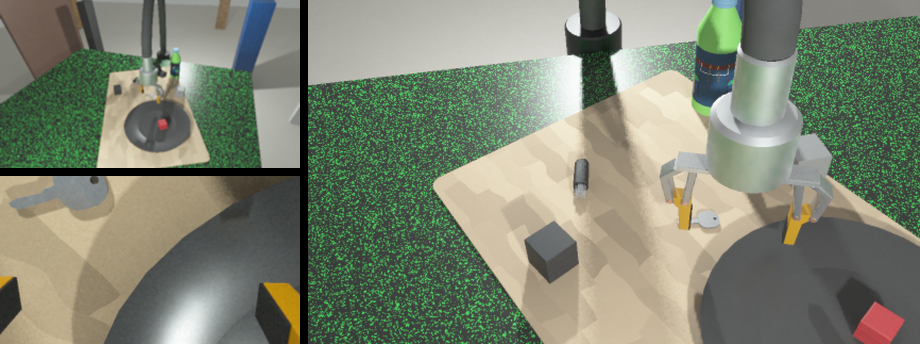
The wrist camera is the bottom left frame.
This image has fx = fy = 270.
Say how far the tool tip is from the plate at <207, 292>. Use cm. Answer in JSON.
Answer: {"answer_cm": 3.9}
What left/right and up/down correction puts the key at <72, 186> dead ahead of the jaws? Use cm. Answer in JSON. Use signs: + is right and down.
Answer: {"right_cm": -3.1, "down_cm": -3.7}
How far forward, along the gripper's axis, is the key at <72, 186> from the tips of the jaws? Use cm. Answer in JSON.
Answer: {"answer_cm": 3.0}
